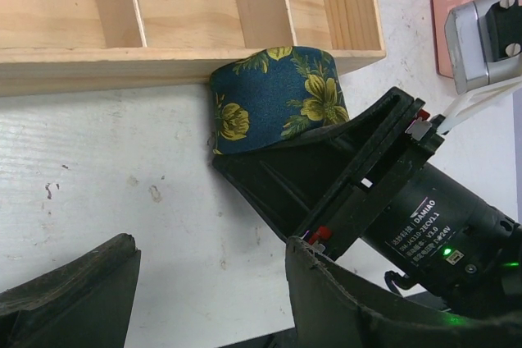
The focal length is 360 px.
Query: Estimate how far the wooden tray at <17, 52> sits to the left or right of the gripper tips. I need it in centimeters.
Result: Left 7.9 centimeters.
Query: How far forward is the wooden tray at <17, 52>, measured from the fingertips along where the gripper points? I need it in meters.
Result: About 0.055 meters.
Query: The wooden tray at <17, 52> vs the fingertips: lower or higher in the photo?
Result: Higher.
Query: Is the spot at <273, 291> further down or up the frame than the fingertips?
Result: Down.
